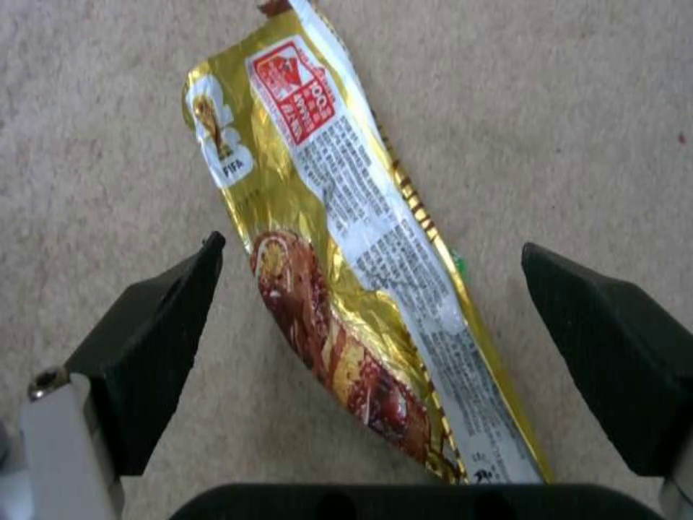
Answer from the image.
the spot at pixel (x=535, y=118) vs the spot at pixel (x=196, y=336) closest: the spot at pixel (x=196, y=336)
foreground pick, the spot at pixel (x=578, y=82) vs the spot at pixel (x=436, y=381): the spot at pixel (x=436, y=381)
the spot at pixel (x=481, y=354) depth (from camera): 0.14 m
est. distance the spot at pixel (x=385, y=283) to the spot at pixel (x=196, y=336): 0.07 m
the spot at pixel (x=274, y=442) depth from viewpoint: 0.15 m
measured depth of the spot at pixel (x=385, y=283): 0.14 m
